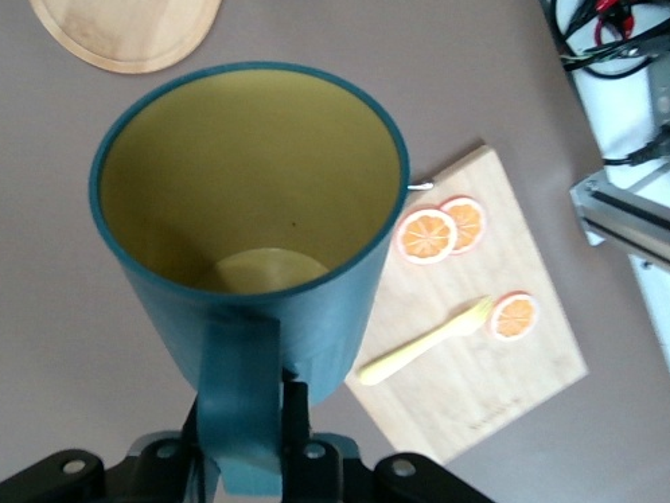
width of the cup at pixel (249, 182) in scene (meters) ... 0.068
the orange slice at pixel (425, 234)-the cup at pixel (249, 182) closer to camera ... cup
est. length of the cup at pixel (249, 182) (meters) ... 0.103
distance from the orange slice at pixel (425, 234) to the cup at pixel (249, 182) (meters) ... 0.341
